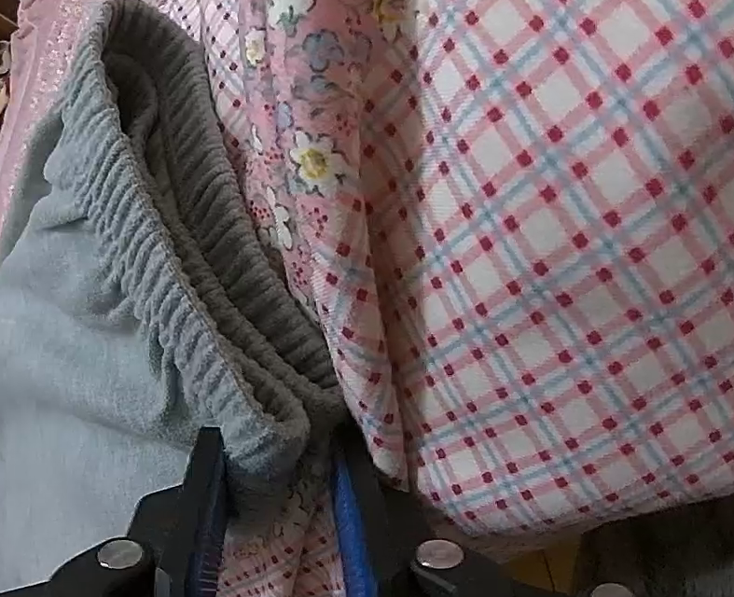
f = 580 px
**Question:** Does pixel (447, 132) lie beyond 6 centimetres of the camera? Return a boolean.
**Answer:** True

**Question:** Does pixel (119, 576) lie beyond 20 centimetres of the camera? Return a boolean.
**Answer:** False

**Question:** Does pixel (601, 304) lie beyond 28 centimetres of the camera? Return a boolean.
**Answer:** False

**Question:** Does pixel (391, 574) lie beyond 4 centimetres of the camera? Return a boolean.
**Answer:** True

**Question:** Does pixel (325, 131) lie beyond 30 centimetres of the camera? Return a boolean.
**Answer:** False

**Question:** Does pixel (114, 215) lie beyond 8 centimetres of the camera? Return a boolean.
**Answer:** True

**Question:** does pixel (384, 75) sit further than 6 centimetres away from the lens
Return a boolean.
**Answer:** True

